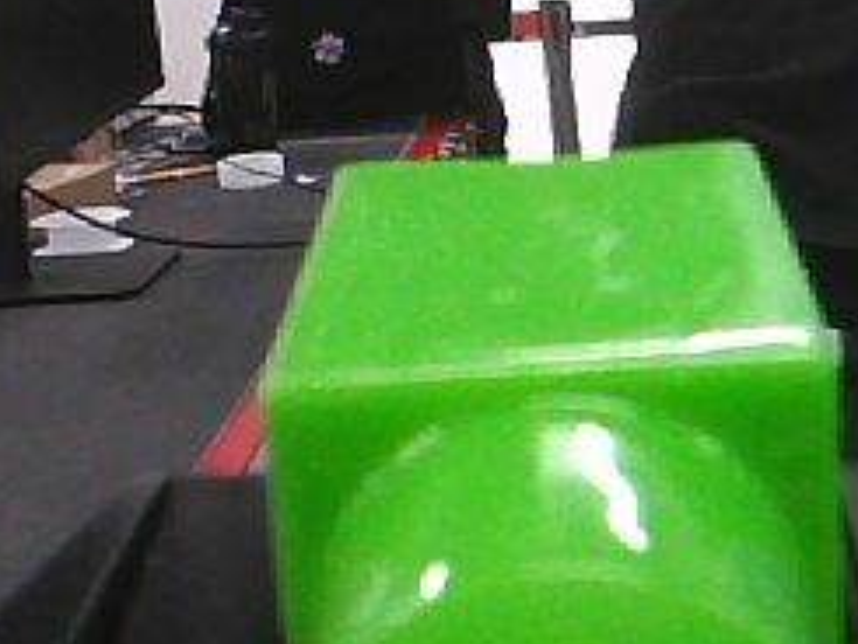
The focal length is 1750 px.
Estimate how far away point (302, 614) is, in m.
0.09
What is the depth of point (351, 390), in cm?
8.9
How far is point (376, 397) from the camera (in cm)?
8.9
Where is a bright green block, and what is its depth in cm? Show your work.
Position in the image: (555, 386)
Endpoints: (282, 587), (842, 573)
Apparent size = √((842 - 282)² + (587 - 573)²) = 560 px
Actual size ≈ 2.9 cm
Depth = focal length × actual size / apparent size = 1750 × 2.9 / 560 = 9.1 cm
